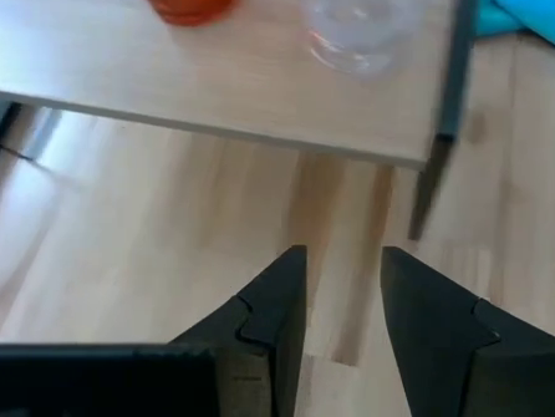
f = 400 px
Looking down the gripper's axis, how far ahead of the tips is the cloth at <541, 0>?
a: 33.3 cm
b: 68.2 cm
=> a
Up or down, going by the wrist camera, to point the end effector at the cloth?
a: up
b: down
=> a
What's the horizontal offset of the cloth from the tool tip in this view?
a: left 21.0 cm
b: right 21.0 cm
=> b
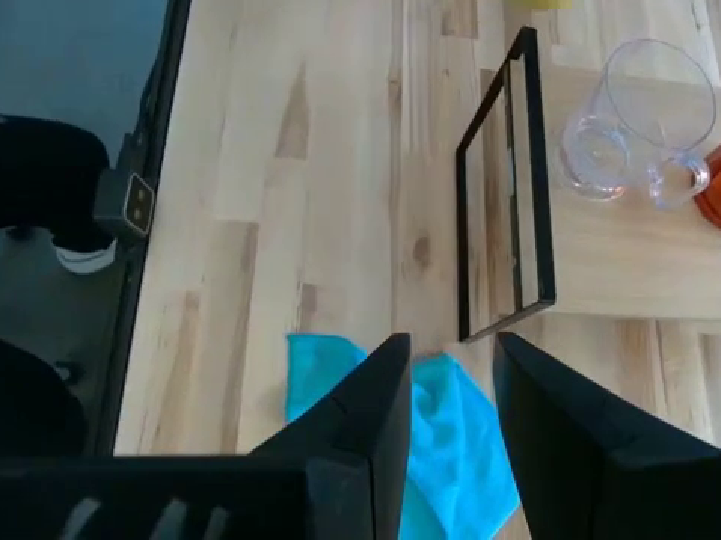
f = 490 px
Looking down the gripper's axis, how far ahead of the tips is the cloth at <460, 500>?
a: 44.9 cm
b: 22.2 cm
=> b
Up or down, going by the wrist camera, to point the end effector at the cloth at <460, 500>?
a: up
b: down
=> b
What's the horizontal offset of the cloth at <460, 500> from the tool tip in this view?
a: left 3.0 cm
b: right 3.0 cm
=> b
